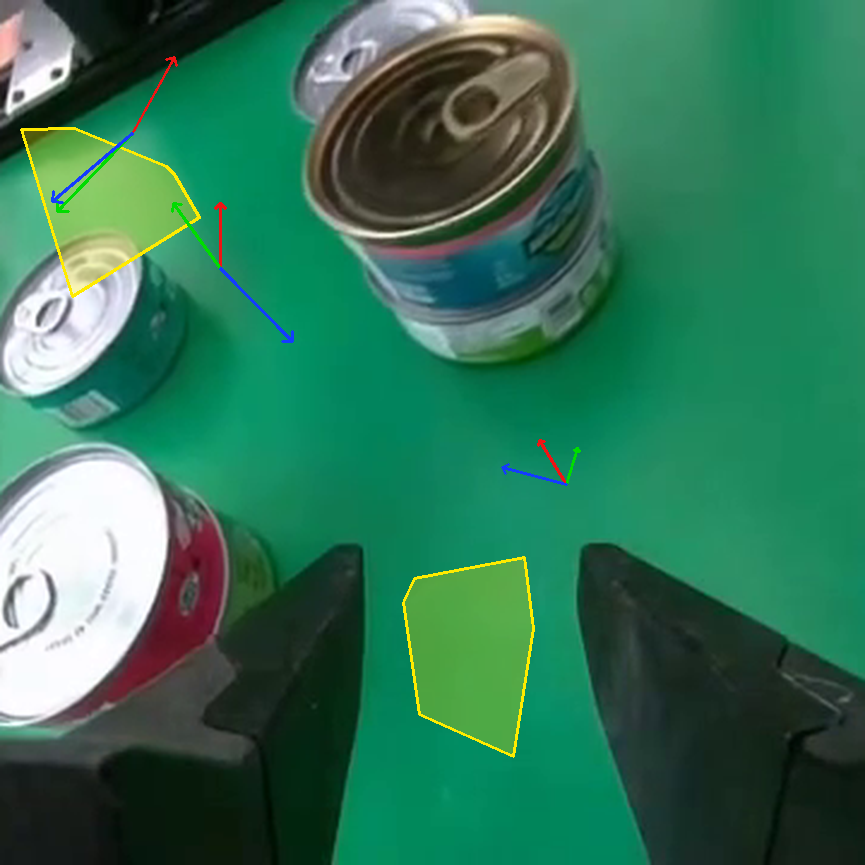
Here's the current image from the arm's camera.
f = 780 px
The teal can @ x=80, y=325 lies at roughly 333 mm from the camera.
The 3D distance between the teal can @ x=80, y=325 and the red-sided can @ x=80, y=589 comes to 147 mm.
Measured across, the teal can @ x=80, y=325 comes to 80 mm.
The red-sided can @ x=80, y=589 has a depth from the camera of 227 mm.
